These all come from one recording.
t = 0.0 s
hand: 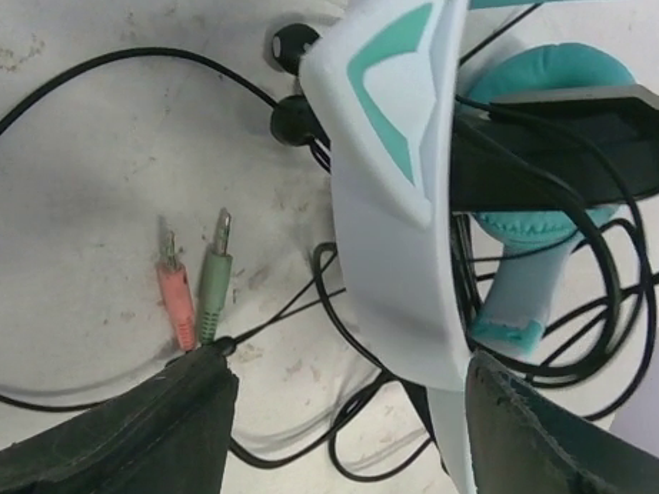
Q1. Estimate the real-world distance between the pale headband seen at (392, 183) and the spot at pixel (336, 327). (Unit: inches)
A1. Roughly 6.3 inches

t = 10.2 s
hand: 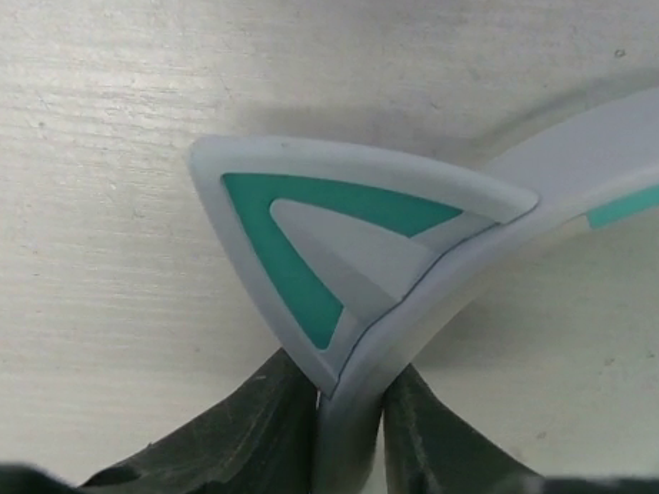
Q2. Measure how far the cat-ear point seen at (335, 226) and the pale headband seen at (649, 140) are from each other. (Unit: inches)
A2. Roughly 2.2 inches

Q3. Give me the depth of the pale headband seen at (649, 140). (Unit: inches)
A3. Roughly 4.1 inches

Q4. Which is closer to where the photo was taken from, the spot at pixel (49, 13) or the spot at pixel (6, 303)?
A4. The spot at pixel (49, 13)

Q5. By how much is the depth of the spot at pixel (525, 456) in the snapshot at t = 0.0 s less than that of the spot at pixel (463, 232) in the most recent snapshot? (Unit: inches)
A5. 0.8 inches

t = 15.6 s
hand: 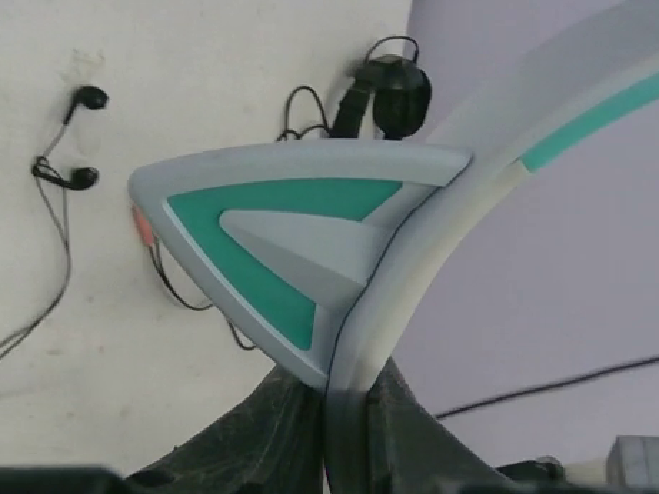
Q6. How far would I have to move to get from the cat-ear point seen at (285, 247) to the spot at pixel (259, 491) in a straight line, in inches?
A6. Roughly 1.8 inches

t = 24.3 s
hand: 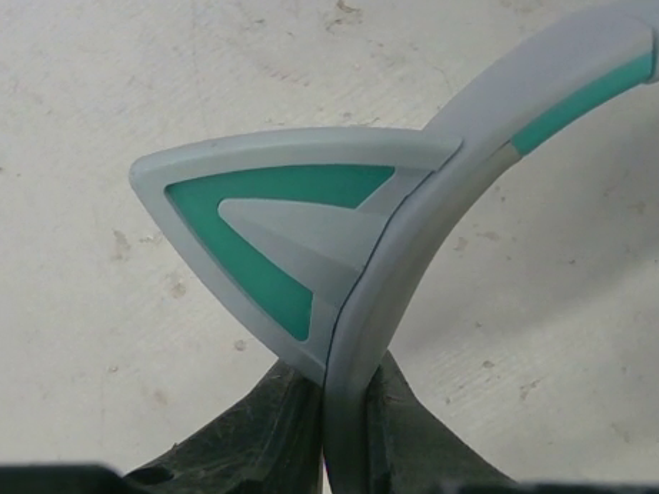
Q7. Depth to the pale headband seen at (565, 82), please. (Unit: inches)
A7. Roughly 3.5 inches

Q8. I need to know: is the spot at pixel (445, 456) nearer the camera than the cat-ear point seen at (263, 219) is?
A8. Yes

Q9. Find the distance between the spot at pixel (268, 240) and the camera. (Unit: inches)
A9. Roughly 4.1 inches

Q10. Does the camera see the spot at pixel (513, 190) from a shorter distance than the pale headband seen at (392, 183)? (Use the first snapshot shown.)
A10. No

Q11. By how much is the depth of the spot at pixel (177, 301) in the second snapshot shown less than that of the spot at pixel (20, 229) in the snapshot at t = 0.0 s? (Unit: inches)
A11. 1.1 inches

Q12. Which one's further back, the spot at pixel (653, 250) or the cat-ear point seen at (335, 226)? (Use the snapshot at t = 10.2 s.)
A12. The spot at pixel (653, 250)

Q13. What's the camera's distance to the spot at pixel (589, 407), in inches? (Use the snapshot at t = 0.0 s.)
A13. Roughly 25.1 inches

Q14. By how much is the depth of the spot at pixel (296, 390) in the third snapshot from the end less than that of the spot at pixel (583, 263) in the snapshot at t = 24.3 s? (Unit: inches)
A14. 8.0 inches

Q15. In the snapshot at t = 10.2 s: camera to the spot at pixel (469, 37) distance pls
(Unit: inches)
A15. Roughly 4.5 inches

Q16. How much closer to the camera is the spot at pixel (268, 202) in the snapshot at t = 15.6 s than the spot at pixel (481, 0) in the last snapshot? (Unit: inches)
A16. 8.7 inches

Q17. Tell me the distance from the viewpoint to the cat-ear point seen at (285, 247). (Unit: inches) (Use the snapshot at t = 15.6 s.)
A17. Roughly 4.1 inches

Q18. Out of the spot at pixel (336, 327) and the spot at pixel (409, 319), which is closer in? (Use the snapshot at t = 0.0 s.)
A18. The spot at pixel (409, 319)

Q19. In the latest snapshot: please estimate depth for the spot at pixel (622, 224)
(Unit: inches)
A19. Roughly 12.6 inches

